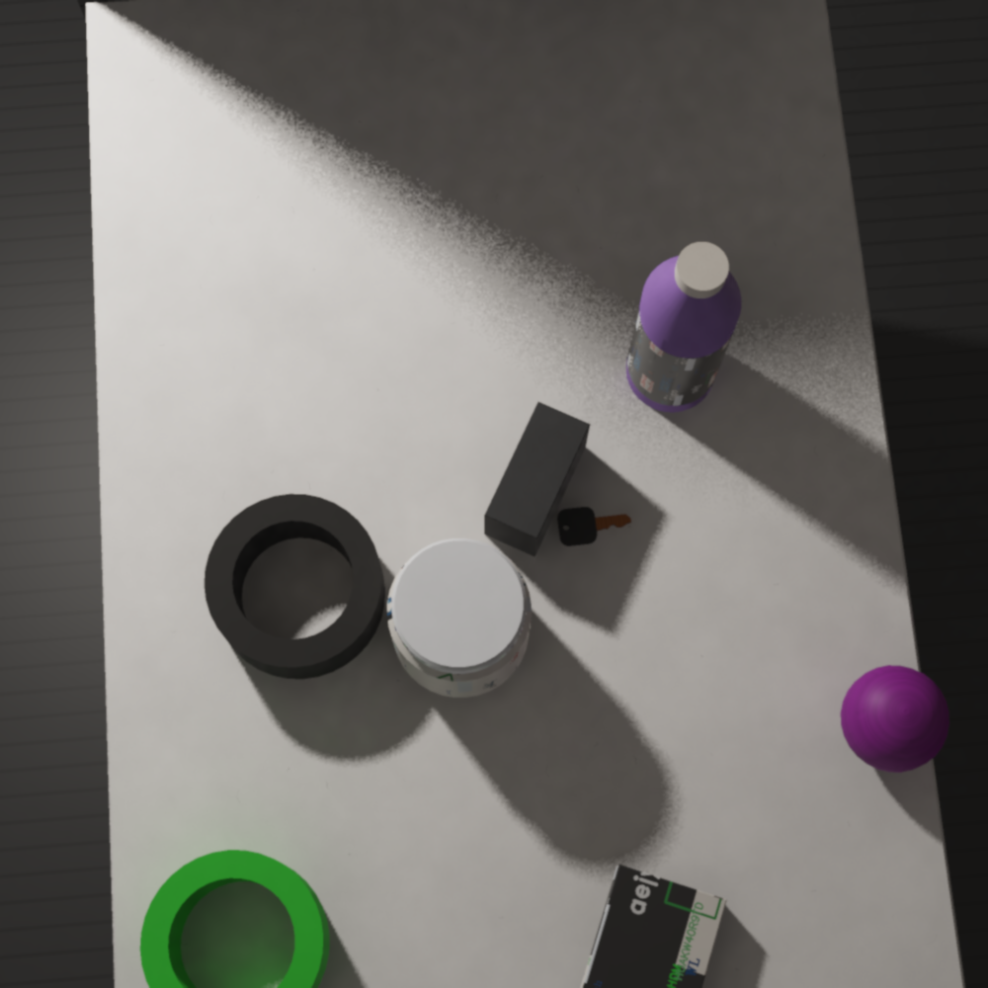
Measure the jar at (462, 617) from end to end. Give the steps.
Real size ≈ 8.7 cm
Edge pixels: (387, 617), (531, 617)
Size in pixels = 531 − 387 = 144 px
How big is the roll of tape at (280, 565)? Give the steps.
Real size ≈ 11.7 cm
Edge pixels: (241, 512), (351, 659)
Size in pixels = √((351 − 241)² + (659 − 512)²) = 184 px
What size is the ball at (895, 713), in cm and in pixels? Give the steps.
Real size ≈ 6.5 cm
Edge pixels: (895, 665), (895, 772)
Size in pixels = 772 − 665 = 107 px
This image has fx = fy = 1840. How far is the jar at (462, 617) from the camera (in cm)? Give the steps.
Distance = focal length × real size ÷ size in pixels = 1840 × 8.7 ÷ 144 = 111.2 cm
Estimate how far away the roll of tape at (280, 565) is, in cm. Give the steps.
Distance = focal length × real size ÷ size in pixels = 1840 × 11.7 ÷ 184 = 117.0 cm
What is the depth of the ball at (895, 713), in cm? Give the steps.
Distance = focal length × real size ÷ size in pixels = 1840 × 6.5 ÷ 107 = 111.8 cm
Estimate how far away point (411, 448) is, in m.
1.23
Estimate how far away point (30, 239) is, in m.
2.09
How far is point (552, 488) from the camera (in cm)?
116.4
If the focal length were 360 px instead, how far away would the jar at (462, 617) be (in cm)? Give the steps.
Distance = focal length × real size ÷ size in pixels = 360 × 8.7 ÷ 144 = 21.7 cm
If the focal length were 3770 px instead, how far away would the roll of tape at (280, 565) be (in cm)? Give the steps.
Distance = focal length × real size ÷ size in pixels = 3770 × 11.7 ÷ 184 = 239.7 cm
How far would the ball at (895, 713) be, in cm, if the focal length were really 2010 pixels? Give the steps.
Distance = focal length × real size ÷ size in pixels = 2010 × 6.5 ÷ 107 = 122.1 cm
